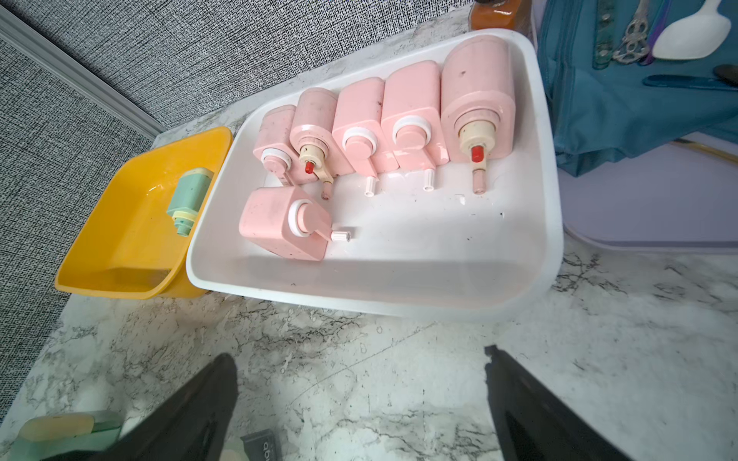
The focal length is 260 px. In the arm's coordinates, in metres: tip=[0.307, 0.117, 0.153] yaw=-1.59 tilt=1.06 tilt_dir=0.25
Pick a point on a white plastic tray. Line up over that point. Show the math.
White plastic tray: at (449, 253)
Where the gripper would land: (435, 381)
Gap right in the picture ≈ 0.027 m
Gap up in the picture ≈ 0.098 m
Picture right, in the arm's axes = (cos(yaw), sin(yaw)) = (cos(-1.59), sin(-1.59)) = (-0.019, -1.000)
Picture up, in the arm's axes = (-sin(yaw), cos(yaw)) = (1.000, -0.019)
Move = gap right * picture right + gap up * picture up = 0.027 * (-0.019, -1.000) + 0.098 * (1.000, -0.019) = (0.097, -0.029) m
Goal = tip + move = (0.307, 0.117) + (0.097, -0.029) = (0.404, 0.088) m
Distance to move = sqrt(0.097^2 + (-0.029)^2) = 0.101 m
Lined up before the move (within 0.02 m)? 0.101 >= 0.02, so no
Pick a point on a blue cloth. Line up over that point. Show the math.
Blue cloth: at (613, 117)
Where the gripper would land: (435, 381)
Gap right in the picture ≈ 0.164 m
Gap up in the picture ≈ 0.161 m
Picture right, in the arm's axes = (cos(yaw), sin(yaw)) = (cos(-1.59), sin(-1.59)) = (-0.019, -1.000)
Picture up, in the arm's axes = (-sin(yaw), cos(yaw)) = (1.000, -0.019)
Move = gap right * picture right + gap up * picture up = 0.164 * (-0.019, -1.000) + 0.161 * (1.000, -0.019) = (0.158, -0.167) m
Goal = tip + move = (0.307, 0.117) + (0.158, -0.167) = (0.465, -0.050) m
Distance to move = sqrt(0.158^2 + (-0.167)^2) = 0.230 m
Lined up before the move (within 0.02 m)? 0.230 >= 0.02, so no
